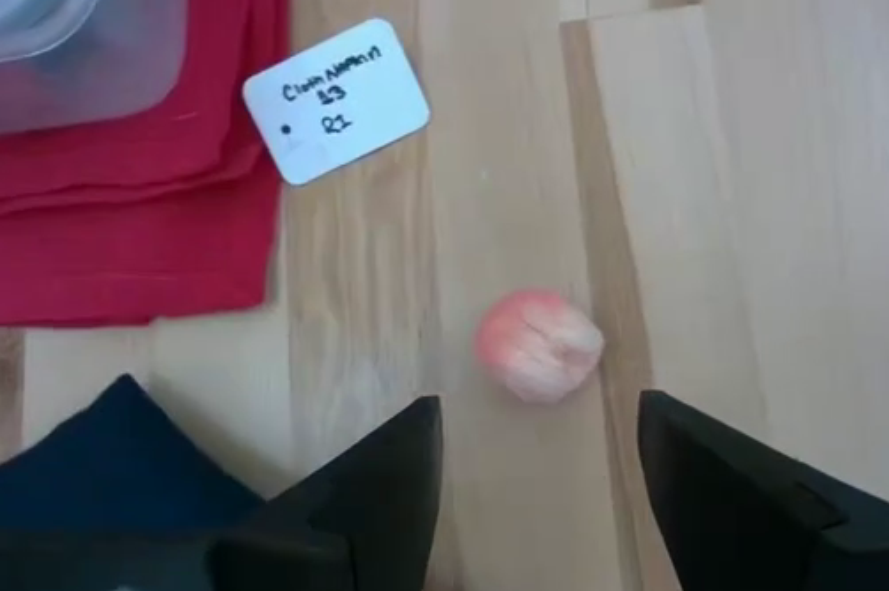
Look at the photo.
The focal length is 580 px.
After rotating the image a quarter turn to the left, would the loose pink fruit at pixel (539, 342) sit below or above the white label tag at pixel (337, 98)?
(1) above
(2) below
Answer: 1
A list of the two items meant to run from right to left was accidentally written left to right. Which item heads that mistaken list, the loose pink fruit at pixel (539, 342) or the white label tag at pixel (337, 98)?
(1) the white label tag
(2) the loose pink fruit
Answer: 1
